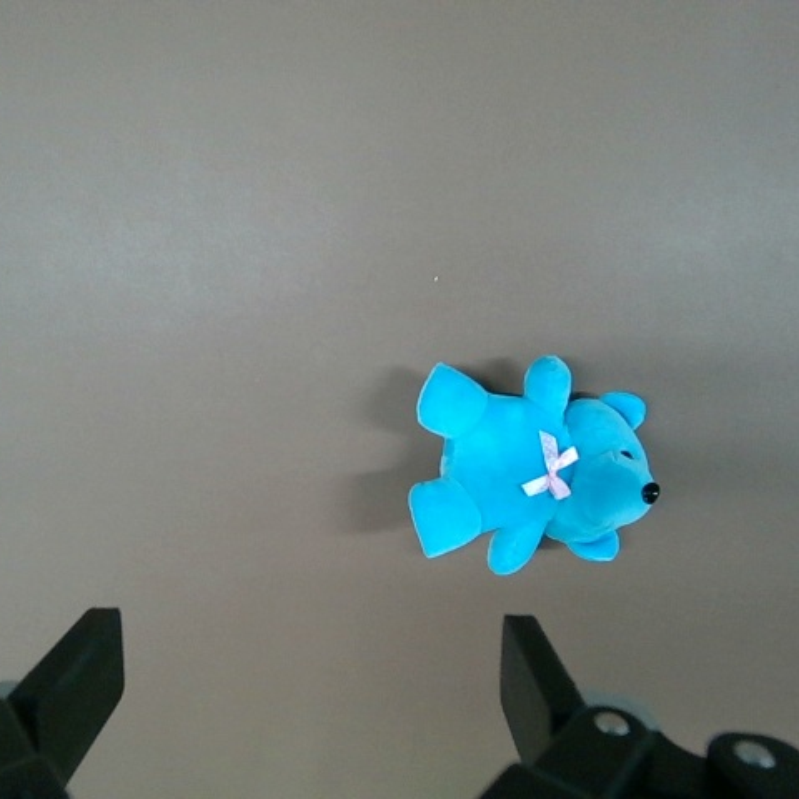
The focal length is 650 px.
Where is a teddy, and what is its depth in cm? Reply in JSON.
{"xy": [545, 461], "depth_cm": 51.2}
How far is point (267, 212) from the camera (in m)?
0.520
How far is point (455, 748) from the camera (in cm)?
59.8
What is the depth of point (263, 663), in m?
0.590
